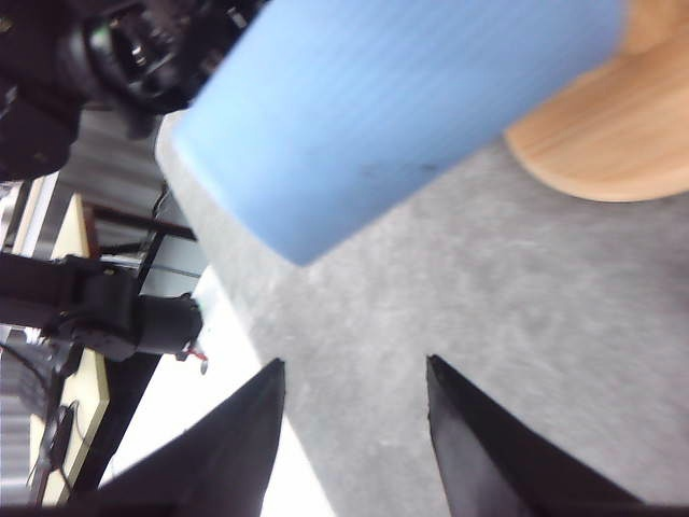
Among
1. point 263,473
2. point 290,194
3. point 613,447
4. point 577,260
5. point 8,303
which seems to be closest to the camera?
point 263,473

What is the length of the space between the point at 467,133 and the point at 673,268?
13.3 centimetres

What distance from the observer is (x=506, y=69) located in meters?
0.11

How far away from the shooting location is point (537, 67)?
0.363 ft

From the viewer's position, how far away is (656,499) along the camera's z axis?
0.606 feet

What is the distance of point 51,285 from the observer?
44.7 cm

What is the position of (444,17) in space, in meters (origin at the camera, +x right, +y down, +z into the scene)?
(0.019, -0.050, 0.103)

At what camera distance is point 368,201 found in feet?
0.42

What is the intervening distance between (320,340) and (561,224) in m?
0.20

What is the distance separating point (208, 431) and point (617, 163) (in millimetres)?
202

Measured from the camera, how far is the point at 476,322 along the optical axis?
0.871 feet

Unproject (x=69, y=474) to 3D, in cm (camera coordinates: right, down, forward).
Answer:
(-49.7, 38.0, 85.3)

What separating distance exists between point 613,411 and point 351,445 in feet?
0.55

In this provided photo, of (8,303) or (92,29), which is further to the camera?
(8,303)

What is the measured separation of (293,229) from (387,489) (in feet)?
0.70

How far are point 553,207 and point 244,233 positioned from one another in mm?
340

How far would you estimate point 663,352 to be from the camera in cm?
19.4

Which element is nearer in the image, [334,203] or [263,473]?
[263,473]

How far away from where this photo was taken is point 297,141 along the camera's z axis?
0.12m

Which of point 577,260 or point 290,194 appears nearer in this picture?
point 290,194

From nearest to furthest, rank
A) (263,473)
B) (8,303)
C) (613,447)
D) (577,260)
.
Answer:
1. (263,473)
2. (613,447)
3. (577,260)
4. (8,303)

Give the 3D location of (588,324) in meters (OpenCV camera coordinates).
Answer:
(0.105, 0.030, 0.219)

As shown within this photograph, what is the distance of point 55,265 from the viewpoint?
45.9 cm
